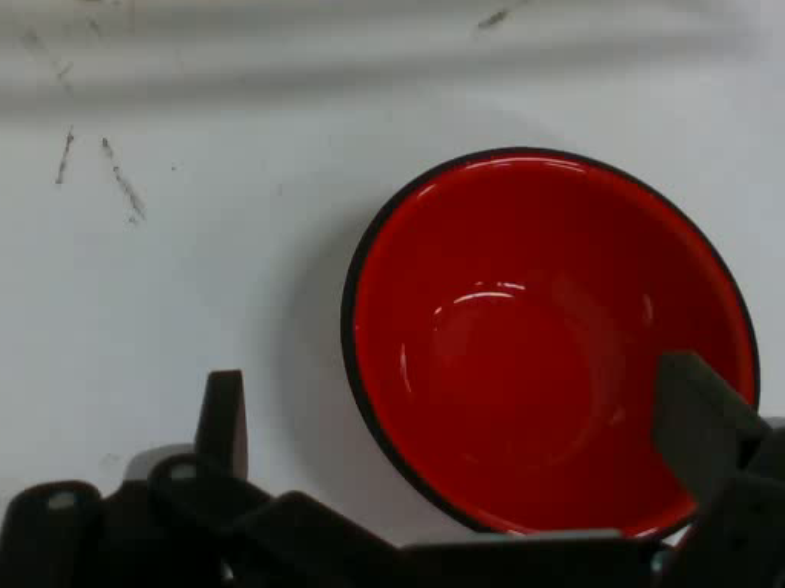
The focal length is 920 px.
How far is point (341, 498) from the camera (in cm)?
34.9
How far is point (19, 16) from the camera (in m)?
0.408
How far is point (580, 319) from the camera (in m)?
0.367
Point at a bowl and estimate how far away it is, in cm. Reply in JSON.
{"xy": [525, 282], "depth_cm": 37.0}
